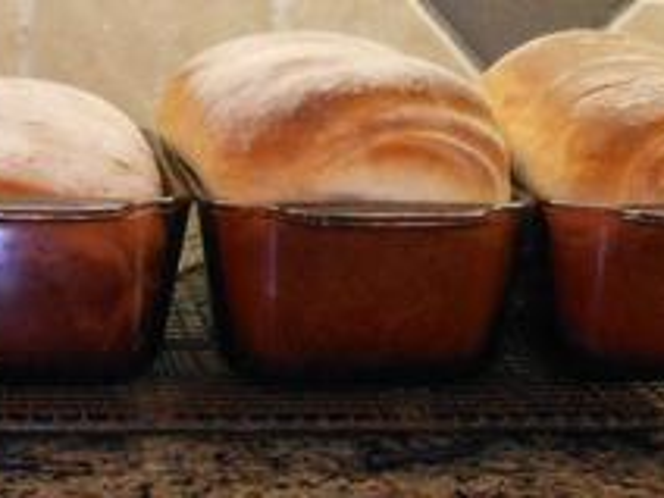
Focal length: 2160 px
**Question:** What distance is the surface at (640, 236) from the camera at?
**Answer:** 0.809 m.

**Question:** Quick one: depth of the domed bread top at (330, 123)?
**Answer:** 0.843 m.

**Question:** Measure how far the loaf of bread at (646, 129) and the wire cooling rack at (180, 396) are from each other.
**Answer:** 0.215 m.

